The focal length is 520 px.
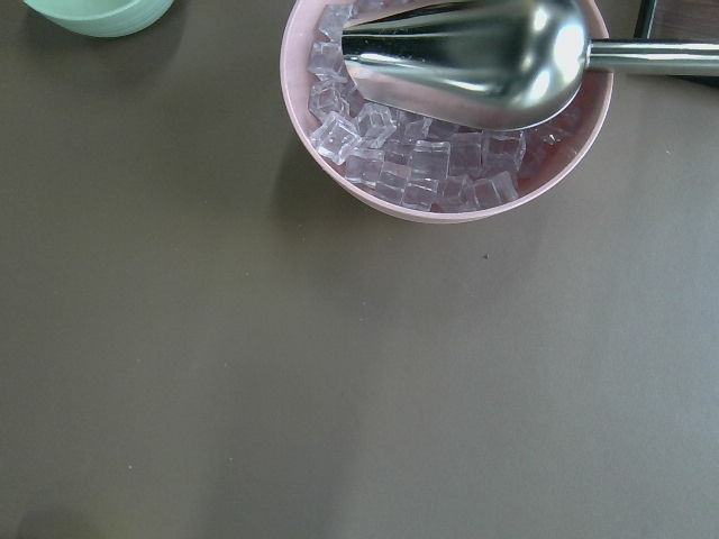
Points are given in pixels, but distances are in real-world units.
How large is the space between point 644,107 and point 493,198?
18.0 cm

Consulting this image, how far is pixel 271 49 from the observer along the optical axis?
1.384 feet

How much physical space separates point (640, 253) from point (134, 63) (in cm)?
42.3

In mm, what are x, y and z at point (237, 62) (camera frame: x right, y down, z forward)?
(-100, -167, 421)

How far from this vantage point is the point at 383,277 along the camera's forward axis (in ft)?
1.27

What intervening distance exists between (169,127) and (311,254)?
6.09 inches

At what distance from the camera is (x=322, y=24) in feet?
1.13

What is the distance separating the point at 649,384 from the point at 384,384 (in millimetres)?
187

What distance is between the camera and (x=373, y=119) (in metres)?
0.35

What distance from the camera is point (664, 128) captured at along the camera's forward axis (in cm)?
40.1

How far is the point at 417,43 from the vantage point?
1.017ft

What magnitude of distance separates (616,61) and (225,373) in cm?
32.1

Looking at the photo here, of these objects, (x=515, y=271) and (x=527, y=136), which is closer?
(x=527, y=136)

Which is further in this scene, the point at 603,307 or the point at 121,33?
the point at 121,33

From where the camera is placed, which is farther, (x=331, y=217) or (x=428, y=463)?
(x=331, y=217)

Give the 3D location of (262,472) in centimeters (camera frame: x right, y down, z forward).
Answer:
(-6.9, 14.3, 36.3)

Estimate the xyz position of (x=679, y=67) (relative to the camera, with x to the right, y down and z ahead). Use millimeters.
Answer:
(177, -112, 288)

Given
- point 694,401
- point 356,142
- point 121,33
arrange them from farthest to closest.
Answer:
point 121,33, point 694,401, point 356,142

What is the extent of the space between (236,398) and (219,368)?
2.4 cm

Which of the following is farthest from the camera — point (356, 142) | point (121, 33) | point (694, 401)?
point (121, 33)

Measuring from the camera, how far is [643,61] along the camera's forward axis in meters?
0.29

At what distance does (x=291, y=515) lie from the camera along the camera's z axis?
357 millimetres

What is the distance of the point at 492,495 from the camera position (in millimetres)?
356
